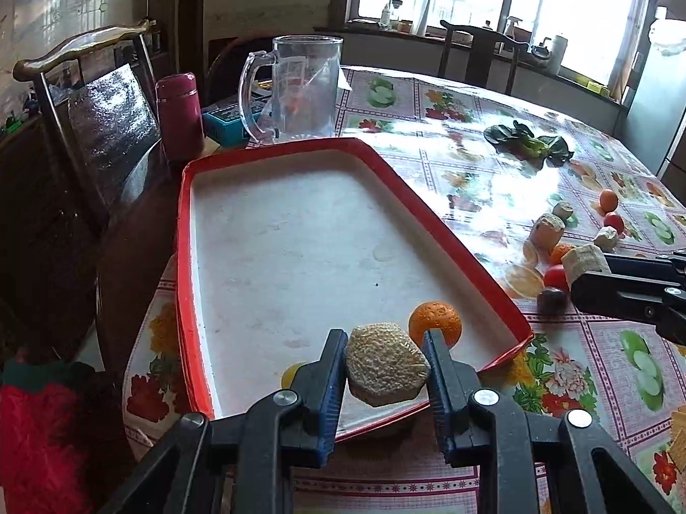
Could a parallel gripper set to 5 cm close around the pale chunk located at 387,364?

Yes

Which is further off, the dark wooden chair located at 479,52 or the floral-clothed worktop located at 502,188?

dark wooden chair

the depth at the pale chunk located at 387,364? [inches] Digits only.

4

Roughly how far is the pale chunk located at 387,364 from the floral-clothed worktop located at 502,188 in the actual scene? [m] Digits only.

0.35

